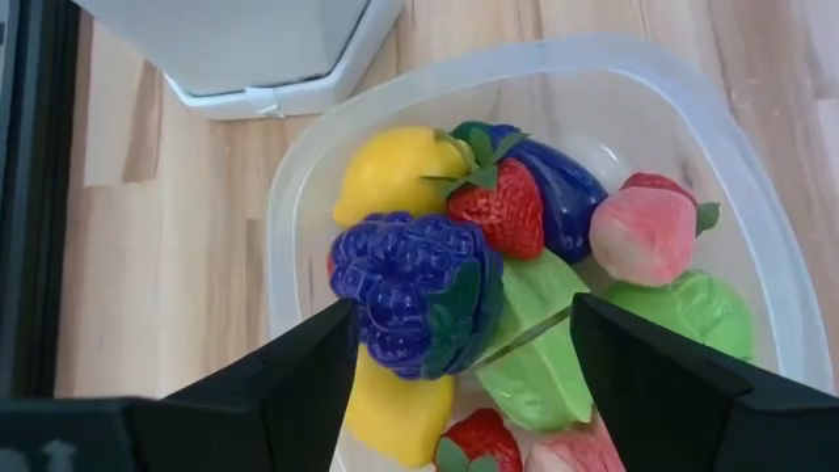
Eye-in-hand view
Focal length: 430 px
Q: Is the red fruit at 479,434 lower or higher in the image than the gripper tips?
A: lower
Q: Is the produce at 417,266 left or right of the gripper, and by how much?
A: left: 1.2 centimeters
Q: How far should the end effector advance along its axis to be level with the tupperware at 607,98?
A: approximately 11.0 centimeters
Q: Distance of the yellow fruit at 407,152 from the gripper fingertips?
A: approximately 6.7 centimeters
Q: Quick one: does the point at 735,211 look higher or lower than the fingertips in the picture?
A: higher
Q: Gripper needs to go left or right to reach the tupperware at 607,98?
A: right
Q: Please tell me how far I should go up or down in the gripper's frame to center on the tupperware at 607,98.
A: up: 5.0 centimeters
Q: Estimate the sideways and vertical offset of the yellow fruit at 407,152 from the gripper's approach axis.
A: left: 1.6 centimeters, up: 3.3 centimeters
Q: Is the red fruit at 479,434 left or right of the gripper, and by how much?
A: right: 0.9 centimeters
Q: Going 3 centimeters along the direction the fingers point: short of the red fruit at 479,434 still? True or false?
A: false
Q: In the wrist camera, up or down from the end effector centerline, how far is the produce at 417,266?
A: up: 1.1 centimeters
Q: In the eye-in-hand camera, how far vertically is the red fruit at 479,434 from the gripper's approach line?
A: down: 5.4 centimeters
